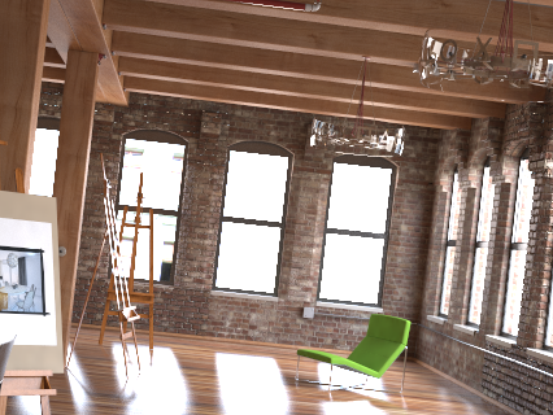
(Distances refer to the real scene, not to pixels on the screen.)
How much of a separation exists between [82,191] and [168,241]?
5093 millimetres

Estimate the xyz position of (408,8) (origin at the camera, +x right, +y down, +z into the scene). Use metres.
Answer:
(0.96, -1.45, 8.43)

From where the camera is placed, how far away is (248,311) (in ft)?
52.7

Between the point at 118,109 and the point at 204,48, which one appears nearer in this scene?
the point at 204,48

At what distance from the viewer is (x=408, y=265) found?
53.4ft

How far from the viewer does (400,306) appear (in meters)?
16.3

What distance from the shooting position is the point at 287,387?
11646 mm

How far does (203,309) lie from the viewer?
15982 millimetres

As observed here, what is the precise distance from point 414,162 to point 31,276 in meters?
10.8

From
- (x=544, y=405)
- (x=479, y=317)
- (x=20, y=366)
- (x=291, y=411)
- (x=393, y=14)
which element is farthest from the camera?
(x=479, y=317)

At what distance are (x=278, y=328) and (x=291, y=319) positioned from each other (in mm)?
223

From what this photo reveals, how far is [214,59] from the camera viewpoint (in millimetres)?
11228

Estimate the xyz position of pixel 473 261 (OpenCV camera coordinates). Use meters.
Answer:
(2.44, 0.67, 14.30)

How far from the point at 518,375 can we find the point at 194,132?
6.34 meters

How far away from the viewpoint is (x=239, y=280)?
53.2 feet

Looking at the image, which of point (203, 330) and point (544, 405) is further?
point (203, 330)

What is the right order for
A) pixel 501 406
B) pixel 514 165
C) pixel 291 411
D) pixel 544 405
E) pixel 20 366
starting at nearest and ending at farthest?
pixel 20 366 → pixel 291 411 → pixel 544 405 → pixel 501 406 → pixel 514 165

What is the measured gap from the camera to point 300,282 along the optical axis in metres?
16.1

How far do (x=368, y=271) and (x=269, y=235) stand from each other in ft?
4.93

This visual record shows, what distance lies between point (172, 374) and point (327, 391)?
160 centimetres

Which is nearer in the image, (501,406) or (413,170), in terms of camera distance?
(501,406)

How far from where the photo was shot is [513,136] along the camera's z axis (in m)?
12.5

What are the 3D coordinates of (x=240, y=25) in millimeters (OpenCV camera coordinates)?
(-303, -1540, 9781)
